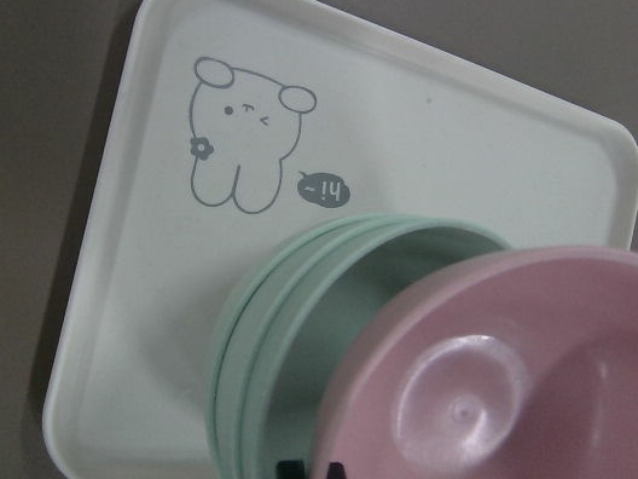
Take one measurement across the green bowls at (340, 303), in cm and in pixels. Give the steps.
Actual size ≈ 10.5 cm
Endpoints: (210, 444), (420, 218)
Size in the image = √((420 − 210)² + (444 − 218)²) = 309 px
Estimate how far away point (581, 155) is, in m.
0.333
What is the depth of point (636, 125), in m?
0.352
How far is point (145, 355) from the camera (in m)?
0.240
